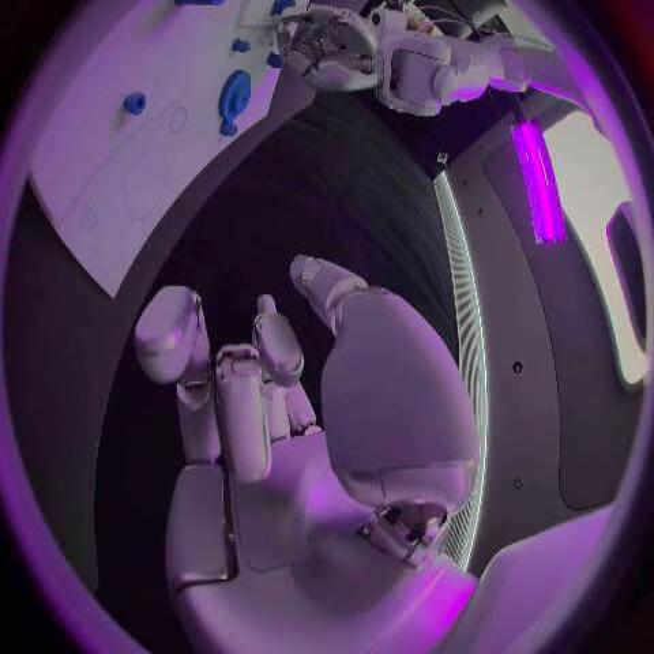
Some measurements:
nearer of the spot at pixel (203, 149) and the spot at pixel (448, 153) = spot at pixel (203, 149)
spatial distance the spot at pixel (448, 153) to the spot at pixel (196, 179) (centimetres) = 336.0
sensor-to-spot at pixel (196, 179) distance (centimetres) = 19.9
